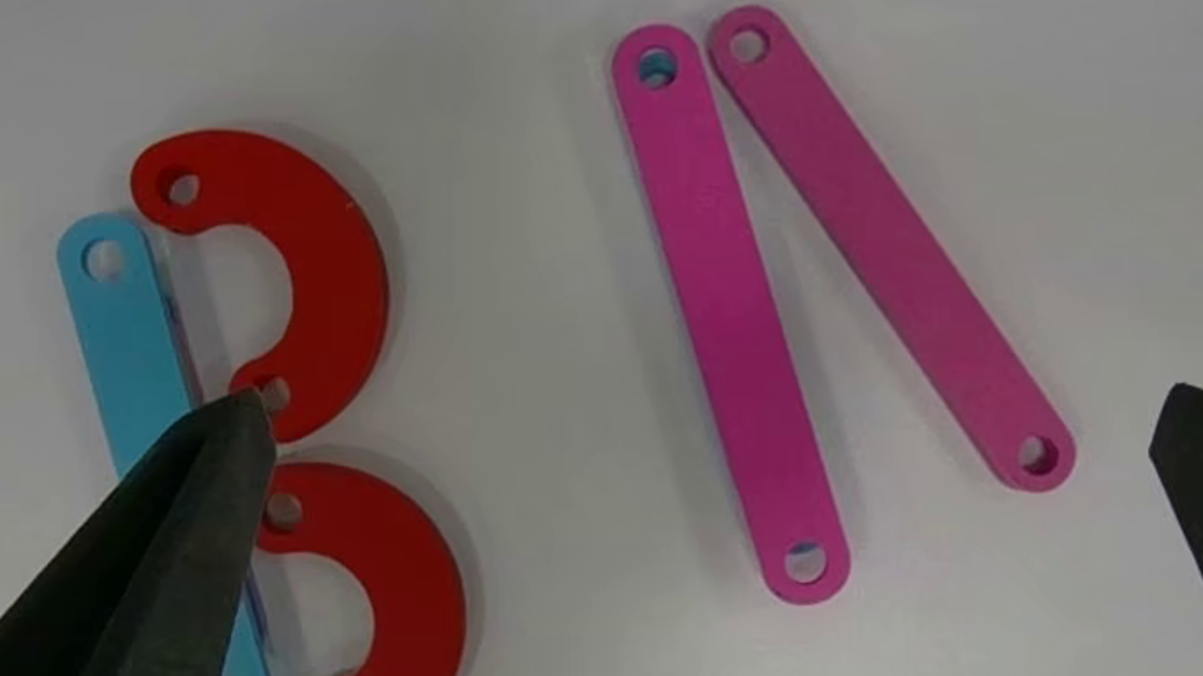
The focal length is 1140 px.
longest dimension the pink strip at x=683, y=159
=> It's 5.2 in long.
To pick up the pink strip at x=683, y=159, how wide is it across?
=> 0.8 in wide.
If I'm looking through this camera, how far away is the pink strip at x=683, y=159?
=> Approximately 9.9 in.
